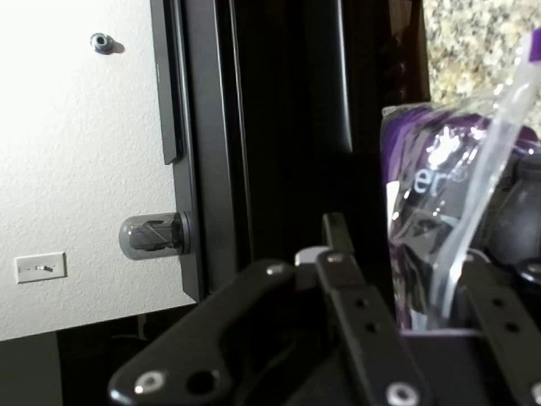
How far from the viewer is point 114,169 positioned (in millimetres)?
1251

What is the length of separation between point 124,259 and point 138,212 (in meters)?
0.143

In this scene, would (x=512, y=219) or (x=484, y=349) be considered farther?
(x=512, y=219)

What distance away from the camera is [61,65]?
3.977 feet

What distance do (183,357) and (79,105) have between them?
128.7 centimetres

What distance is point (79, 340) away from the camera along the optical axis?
1471 mm

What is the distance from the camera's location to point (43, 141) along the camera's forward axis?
1187mm

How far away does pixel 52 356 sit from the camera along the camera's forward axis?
4.423ft

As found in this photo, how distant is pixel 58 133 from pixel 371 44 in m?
0.877

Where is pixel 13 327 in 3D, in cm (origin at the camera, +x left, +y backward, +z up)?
(67.6, -115.3, -33.1)

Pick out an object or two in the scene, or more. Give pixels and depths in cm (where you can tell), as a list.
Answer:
- black cabinet (205,170): 109.2 cm
- purple plastic bag (430,199)
- clear dome (151,237)

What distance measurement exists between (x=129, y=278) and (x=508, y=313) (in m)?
1.281

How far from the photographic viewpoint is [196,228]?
1.132m

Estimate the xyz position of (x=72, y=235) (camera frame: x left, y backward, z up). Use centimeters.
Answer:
(55.2, -121.0, -9.1)

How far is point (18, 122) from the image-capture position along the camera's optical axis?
1.167 m

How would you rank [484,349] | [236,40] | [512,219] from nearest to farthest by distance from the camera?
1. [484,349]
2. [512,219]
3. [236,40]

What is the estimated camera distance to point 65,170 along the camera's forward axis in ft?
3.953

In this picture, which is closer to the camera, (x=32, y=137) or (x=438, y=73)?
(x=438, y=73)
